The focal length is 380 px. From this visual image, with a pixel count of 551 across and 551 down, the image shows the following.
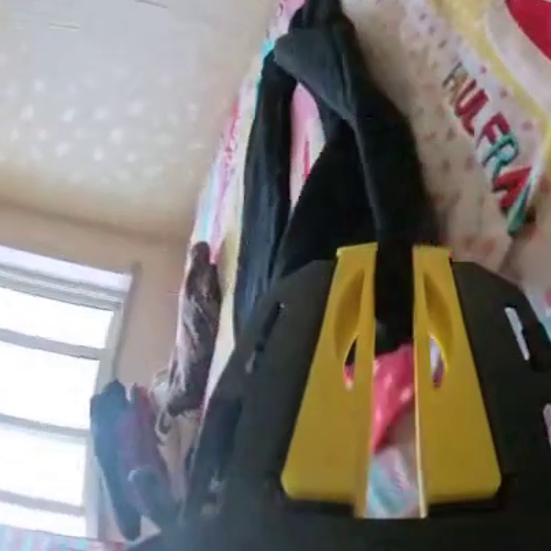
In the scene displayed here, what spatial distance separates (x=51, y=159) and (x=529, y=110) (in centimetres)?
240.3

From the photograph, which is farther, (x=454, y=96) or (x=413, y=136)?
(x=413, y=136)

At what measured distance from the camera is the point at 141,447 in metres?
0.852

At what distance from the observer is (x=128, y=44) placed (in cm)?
154.5

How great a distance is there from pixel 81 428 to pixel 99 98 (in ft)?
5.334

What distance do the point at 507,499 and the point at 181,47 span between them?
1.905m

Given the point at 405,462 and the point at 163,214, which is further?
the point at 163,214

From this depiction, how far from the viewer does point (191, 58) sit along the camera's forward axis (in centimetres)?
160.5

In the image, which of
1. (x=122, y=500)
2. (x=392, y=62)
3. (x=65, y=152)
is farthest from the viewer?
(x=65, y=152)

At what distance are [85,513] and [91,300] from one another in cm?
120.7

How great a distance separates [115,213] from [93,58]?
3.124ft

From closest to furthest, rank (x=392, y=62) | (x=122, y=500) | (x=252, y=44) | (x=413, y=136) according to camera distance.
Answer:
(x=413, y=136) → (x=392, y=62) → (x=122, y=500) → (x=252, y=44)

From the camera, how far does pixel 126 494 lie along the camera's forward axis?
0.828 meters

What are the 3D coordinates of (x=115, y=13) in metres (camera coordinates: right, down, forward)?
(-0.772, -1.106, 1.426)

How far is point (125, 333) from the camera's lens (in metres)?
2.029

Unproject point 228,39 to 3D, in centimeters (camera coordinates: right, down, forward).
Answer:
(-26.1, -102.4, 153.5)

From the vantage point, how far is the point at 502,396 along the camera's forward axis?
0.212 ft

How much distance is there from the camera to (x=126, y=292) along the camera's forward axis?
2.176 meters

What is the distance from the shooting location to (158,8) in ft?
4.667

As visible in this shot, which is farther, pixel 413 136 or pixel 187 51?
pixel 187 51

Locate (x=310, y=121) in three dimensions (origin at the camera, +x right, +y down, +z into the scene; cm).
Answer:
(4.6, -23.4, 56.0)

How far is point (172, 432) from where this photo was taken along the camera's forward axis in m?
0.876

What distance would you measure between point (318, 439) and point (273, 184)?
580 mm
